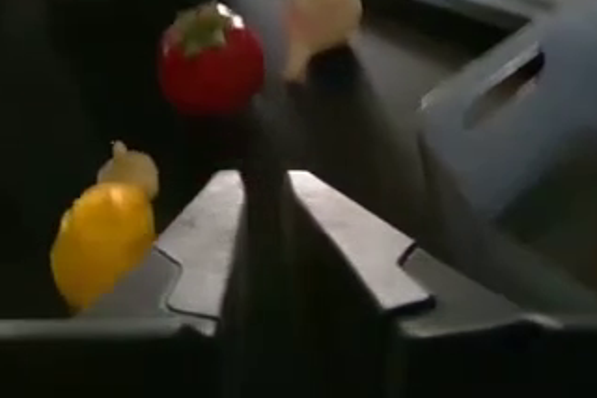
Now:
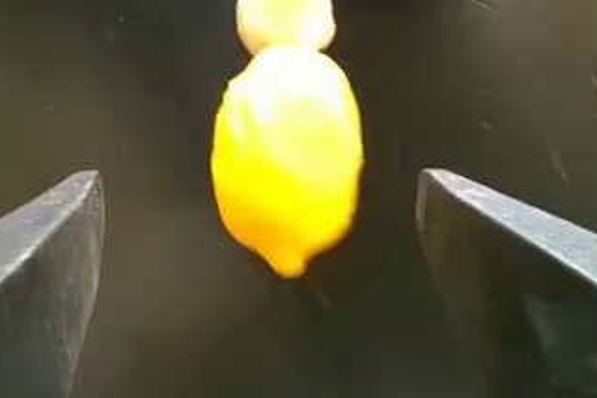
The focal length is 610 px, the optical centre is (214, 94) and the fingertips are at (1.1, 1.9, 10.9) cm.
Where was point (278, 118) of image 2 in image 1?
[90, 216]
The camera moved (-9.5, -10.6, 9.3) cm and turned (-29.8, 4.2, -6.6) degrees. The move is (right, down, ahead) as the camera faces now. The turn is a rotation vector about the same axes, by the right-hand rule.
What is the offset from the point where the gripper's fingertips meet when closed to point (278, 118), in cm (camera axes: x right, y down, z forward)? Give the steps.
Match in image 1: (90, 216)
Lens distortion: small
Corrected for the turn = (90, 216) rotated by (29.8, -4.2, 6.6) degrees = (41, -130)
Shift in y = -130 - 118 = -248 px
Pixels from centre = -130 - 94 = -224 px
Depth = (focal length * move down - pixels from centre * move ahead) / shift = (610 * (-10.6) - (-224) * 9.3) / (-248) = (-6466 - (-2083.2)) / (-248) = -4382.8 / (-248) = 17.7 cm
Right of the camera = (x - centre x) * depth / focal length = (278 - 214) * 17.7 / 610 = 1.9 cm
Down from the camera = (y - centre y) * depth / focal length = (118 - 94) * 17.7 / 610 = 0.7 cm
From the fingertips = (right, down, depth) - fingertips = (1.9, 0.7, 17.7) - (1.1, 1.9, 10.9) = (0.8, -1.2, 6.8) cm
Would the fingertips close on that exact spot? no
